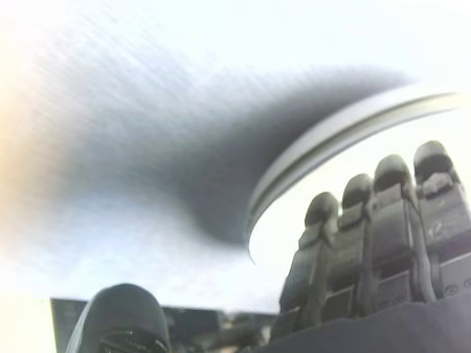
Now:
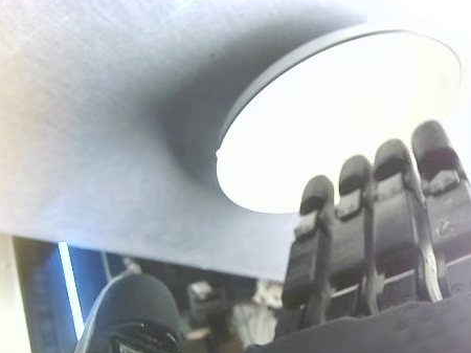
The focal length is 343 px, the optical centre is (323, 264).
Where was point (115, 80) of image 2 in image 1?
[131, 156]
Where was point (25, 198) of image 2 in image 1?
[44, 266]
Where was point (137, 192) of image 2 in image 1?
[160, 252]
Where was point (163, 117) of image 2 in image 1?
[184, 186]
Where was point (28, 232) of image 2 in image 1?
[50, 293]
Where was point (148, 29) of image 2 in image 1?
[164, 106]
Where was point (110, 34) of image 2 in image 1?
[123, 114]
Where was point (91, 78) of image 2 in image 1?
[105, 156]
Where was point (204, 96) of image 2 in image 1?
[227, 164]
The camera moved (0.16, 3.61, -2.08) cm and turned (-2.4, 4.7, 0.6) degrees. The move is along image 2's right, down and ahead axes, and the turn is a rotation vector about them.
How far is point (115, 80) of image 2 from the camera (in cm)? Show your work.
In image 1: (131, 156)
Lens distortion: small
Corrected for the turn = (131, 156) rotated by (2.4, -4.7, -0.6) degrees = (88, 136)
Parallax in y = 136 - 80 = 56 px
Pixels from centre = 136 - 264 = -128 px
Depth = (focal length * move down - pixels from centre * move ahead) / parallax = (343 * 3.61 - (-128) * (-2.08)) / 56 = (1238.23 - 266.24) / 56 = 971.99 / 56 = 17.4 cm
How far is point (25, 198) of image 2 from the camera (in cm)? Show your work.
In image 1: (44, 266)
Lens distortion: small
Corrected for the turn = (44, 266) rotated by (2.4, -4.7, -0.6) degrees = (-6, 255)
Parallax in y = 255 - 198 = 57 px
Pixels from centre = 255 - 264 = -9 px
Depth = (focal length * move down - pixels from centre * move ahead) / parallax = (343 * 3.61 - (-9) * (-2.08)) / 57 = (1238.23 - 18.72) / 57 = 1219.51 / 57 = 21.4 cm
